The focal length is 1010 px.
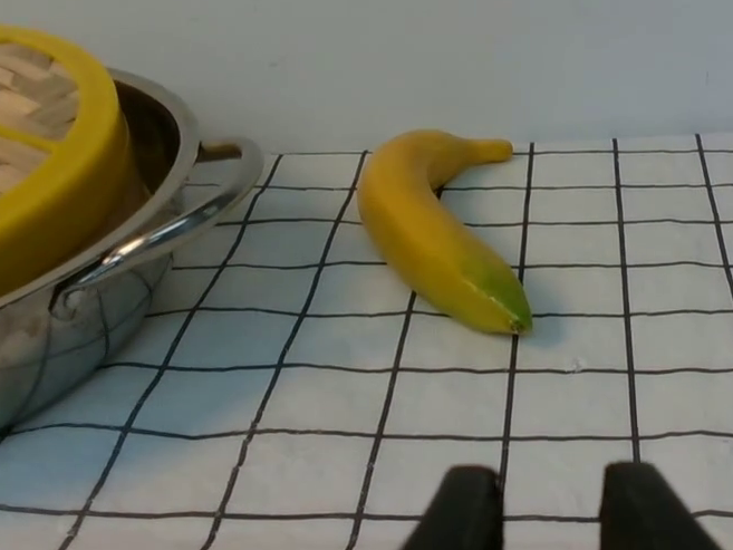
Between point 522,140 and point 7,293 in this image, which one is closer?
point 7,293

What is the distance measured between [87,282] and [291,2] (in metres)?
0.24

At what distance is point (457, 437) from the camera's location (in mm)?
375

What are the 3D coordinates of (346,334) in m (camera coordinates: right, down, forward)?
(-0.008, 0.025, 0.440)

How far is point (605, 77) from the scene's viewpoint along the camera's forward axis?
1.813 feet

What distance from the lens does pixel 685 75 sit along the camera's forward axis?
1.788 ft

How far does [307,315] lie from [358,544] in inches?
5.53

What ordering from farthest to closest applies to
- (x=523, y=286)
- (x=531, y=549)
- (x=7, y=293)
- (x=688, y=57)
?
(x=688, y=57) > (x=523, y=286) > (x=7, y=293) > (x=531, y=549)

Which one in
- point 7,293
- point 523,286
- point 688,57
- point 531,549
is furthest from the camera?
point 688,57

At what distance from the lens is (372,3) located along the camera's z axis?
55.0 cm

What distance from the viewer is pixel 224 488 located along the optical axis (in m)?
0.37

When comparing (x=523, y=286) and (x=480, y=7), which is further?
(x=480, y=7)

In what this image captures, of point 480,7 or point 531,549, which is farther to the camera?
point 480,7

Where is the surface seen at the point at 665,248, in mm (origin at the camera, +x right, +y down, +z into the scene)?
(141, -13, 465)

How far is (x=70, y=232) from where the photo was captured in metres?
0.40

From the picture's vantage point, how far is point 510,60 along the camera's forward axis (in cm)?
55.5

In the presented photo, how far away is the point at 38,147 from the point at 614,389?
0.793 ft

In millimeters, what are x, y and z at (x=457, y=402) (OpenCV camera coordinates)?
(35, 49, 391)

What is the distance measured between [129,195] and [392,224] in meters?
0.11

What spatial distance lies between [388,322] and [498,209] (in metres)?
0.11

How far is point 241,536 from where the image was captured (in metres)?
0.35

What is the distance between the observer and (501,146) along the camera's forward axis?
564 millimetres

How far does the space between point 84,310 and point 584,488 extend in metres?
0.20
